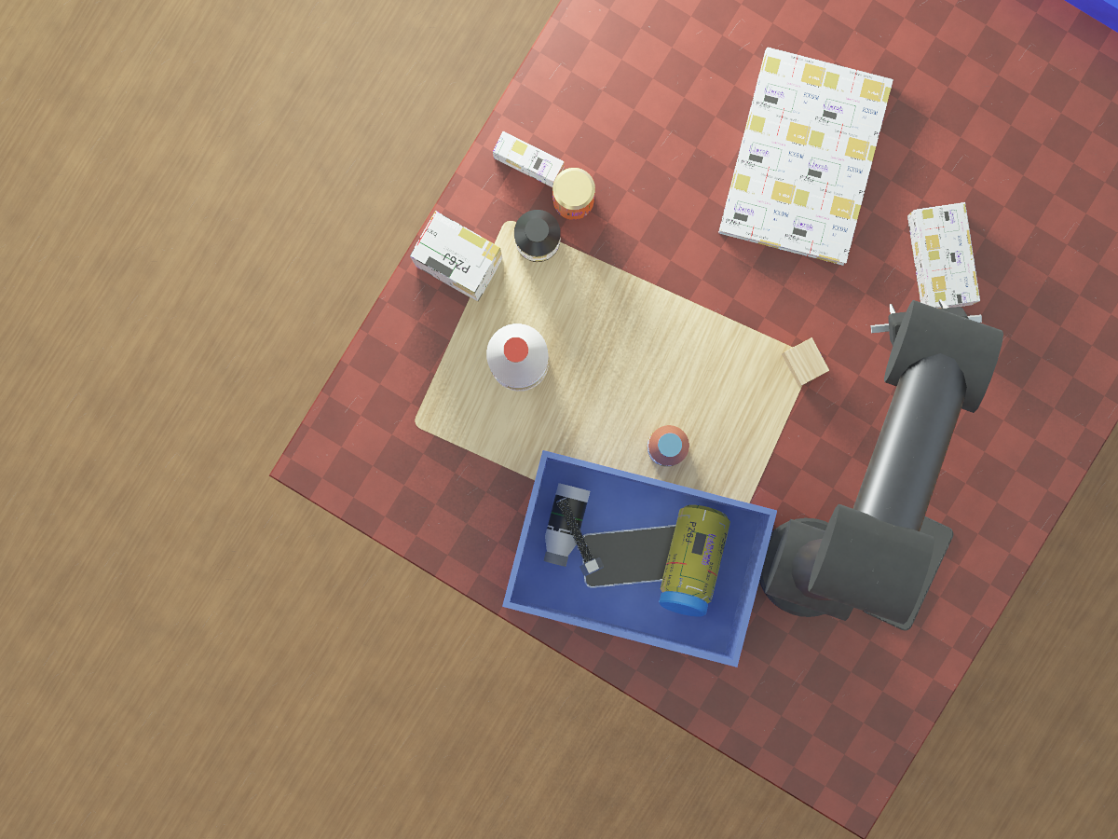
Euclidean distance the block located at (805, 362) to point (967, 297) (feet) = 0.7
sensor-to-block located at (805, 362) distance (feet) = 12.1
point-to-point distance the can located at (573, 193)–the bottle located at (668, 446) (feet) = 1.1
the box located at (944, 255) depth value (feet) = 12.0
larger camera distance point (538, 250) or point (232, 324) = point (232, 324)
